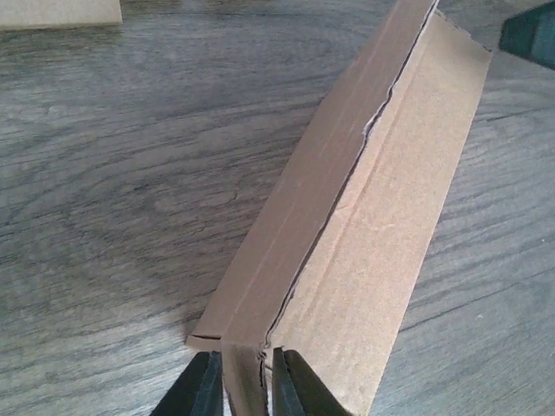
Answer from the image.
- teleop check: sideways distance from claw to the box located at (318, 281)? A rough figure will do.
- 2 centimeters to the right
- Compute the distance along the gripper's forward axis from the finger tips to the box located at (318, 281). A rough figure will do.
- 4 centimeters
